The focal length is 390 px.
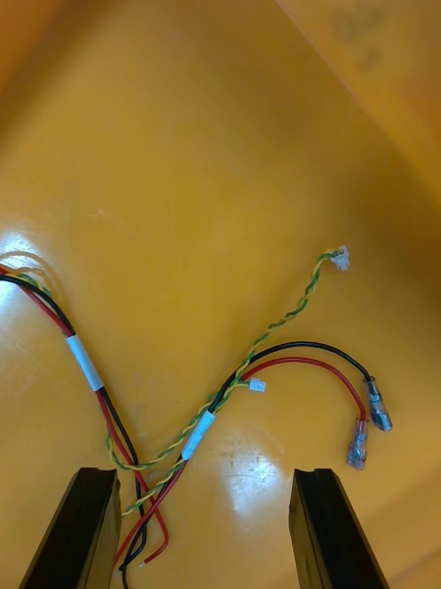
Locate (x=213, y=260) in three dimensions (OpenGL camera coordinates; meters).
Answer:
(-0.003, 0.012, -0.141)

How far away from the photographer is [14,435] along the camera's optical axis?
0.160 m

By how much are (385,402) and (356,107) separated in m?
0.114

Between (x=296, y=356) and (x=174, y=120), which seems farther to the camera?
(x=296, y=356)

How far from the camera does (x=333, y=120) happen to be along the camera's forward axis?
128 mm

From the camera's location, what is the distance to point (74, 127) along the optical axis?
12.4 centimetres

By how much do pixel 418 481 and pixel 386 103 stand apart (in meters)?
0.158

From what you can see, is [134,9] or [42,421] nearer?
[134,9]

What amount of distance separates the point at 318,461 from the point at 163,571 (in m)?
0.096

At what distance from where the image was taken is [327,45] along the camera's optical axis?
11.8 cm

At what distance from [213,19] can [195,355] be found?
114mm

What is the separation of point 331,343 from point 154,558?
13.5 centimetres

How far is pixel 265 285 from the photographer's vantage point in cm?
14.4

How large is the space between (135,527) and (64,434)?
5.6cm

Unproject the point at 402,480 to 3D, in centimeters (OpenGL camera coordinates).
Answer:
(8.2, -8.4, -17.5)

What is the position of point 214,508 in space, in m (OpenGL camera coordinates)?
(-0.003, -0.098, -0.176)

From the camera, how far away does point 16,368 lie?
0.492 ft

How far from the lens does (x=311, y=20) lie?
0.115 meters

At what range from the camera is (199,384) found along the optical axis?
15.6cm

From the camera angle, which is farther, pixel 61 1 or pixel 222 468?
pixel 222 468

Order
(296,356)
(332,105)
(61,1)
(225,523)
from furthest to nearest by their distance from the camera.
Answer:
(225,523) → (296,356) → (332,105) → (61,1)

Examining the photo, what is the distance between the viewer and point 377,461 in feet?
0.562

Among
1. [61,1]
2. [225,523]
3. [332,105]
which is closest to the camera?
[61,1]
